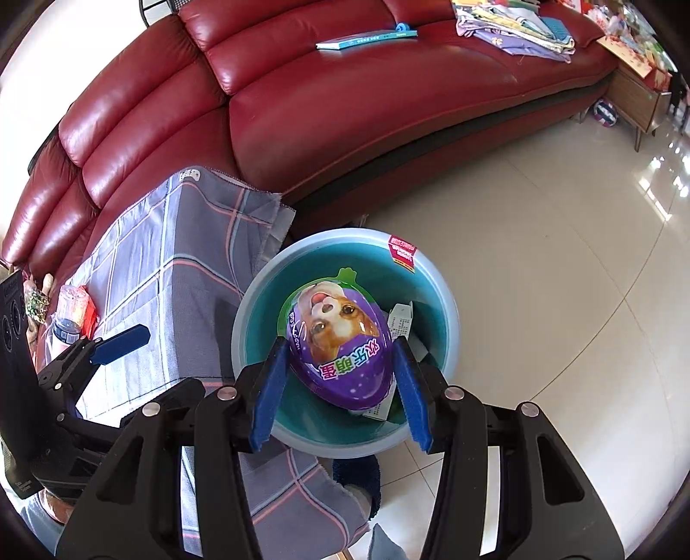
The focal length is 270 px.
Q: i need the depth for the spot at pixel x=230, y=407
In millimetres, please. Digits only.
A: 69
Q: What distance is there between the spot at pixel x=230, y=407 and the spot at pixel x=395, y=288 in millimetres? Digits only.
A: 294
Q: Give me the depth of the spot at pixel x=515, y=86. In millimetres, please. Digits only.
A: 426
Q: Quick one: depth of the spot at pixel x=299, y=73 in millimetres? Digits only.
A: 562
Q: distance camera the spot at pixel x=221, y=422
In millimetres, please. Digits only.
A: 61
